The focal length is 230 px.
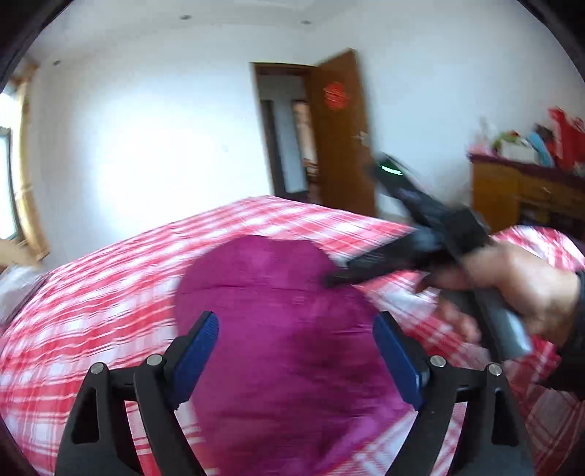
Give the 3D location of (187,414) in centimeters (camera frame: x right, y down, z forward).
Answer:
(-12.8, 19.5, 19.8)

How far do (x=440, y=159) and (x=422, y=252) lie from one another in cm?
211.7

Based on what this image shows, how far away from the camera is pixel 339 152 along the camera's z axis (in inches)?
101.81

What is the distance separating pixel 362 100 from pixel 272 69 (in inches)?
47.68

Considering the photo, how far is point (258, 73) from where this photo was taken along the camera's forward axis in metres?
2.18

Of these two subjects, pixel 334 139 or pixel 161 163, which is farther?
pixel 334 139

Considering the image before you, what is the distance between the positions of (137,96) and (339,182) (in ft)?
8.71

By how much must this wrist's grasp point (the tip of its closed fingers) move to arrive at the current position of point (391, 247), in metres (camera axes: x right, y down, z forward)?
(0.069, -0.038, 0.019)

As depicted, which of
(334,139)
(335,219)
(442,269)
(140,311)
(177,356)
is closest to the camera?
(177,356)

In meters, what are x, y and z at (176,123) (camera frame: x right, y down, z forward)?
(-1.179, -1.290, 1.764)

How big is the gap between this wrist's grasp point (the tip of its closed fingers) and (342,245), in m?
0.43

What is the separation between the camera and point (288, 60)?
206.5 centimetres

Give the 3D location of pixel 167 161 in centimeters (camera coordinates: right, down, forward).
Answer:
(-125.6, -89.8, 185.7)

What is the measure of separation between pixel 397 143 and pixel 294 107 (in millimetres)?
1824

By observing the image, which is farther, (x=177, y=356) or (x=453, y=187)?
(x=453, y=187)

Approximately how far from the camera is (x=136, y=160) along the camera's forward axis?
1690mm

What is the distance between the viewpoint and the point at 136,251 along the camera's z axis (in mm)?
768

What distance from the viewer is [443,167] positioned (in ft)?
5.33

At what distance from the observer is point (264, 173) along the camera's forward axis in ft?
7.80

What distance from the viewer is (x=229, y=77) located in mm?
1820

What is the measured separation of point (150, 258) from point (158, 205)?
160.4 cm

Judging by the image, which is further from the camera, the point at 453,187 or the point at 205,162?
the point at 205,162

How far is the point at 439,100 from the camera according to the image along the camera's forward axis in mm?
1341

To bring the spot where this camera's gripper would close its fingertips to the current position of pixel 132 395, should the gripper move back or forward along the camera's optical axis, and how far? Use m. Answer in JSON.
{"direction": "back", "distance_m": 0.073}

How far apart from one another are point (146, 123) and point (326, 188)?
8.018ft

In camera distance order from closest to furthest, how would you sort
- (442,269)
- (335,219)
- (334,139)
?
1. (442,269)
2. (335,219)
3. (334,139)

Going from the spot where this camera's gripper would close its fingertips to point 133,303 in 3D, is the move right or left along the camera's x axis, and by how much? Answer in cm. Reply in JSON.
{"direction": "left", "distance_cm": 38.1}
